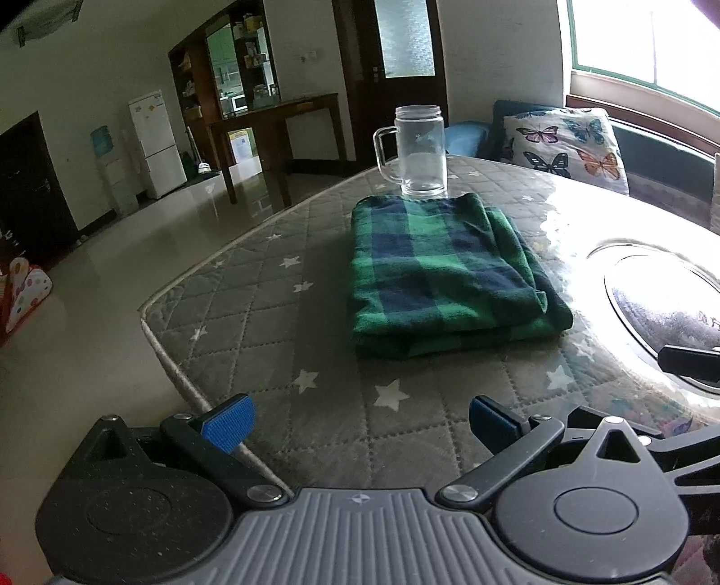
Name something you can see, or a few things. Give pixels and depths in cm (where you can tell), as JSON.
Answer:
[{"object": "clear glass mug", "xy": [419, 151]}, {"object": "butterfly cushion", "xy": [567, 146], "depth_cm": 124.5}, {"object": "round inset hotplate", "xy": [666, 302]}]

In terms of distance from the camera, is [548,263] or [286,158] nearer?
[548,263]

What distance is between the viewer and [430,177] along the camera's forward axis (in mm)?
500

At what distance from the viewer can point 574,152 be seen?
123.0 cm

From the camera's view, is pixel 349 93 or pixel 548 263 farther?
pixel 349 93

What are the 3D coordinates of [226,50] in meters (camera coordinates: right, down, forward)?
(-1.845, -3.591, 3.152)

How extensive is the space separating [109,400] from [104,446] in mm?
1526

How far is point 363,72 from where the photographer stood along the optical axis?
2233 mm

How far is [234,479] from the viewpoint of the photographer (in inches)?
2.64

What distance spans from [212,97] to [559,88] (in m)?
4.176

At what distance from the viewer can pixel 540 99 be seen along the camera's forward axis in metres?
1.483

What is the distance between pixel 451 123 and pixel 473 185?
181.8 cm

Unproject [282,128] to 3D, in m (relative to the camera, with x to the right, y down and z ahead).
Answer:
(-0.788, -1.830, 2.817)

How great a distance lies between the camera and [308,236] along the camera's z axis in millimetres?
450

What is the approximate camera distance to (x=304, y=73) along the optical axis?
2.324m

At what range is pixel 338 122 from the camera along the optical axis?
247.5 centimetres

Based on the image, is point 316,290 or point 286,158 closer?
point 316,290

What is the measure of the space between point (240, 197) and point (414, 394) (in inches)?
122.80
